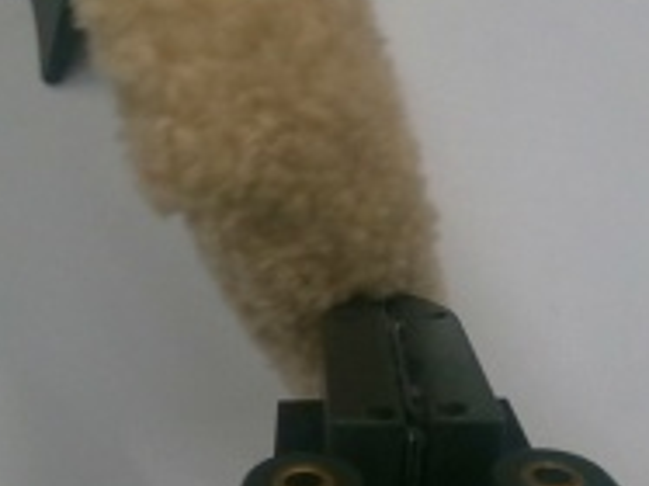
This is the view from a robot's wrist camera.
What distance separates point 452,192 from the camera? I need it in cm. Depth: 21.3cm.
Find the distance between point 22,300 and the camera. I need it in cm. Roughly 18.0cm.
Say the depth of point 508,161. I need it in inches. Somewhere near 8.7in.
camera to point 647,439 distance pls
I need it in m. Depth: 0.183m.
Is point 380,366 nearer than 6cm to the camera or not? no
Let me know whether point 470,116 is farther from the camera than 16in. no
